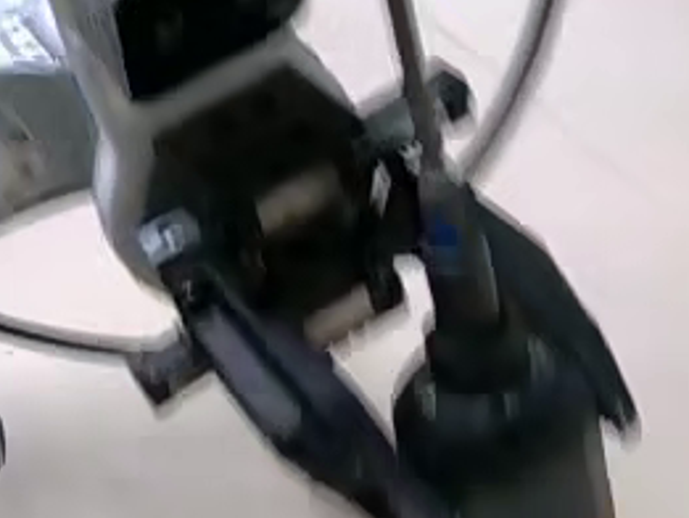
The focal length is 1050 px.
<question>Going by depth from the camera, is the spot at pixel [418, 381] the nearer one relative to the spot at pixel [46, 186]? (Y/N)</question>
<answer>Y</answer>
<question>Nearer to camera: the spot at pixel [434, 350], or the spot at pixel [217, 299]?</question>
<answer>the spot at pixel [434, 350]</answer>
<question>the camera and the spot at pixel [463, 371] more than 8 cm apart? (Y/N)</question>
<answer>Y</answer>
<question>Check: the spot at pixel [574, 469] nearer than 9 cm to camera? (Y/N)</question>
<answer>N</answer>
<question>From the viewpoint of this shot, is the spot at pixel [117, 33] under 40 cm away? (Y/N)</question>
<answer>Y</answer>
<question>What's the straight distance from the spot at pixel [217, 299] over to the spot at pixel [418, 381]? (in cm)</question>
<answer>5.0 cm</answer>
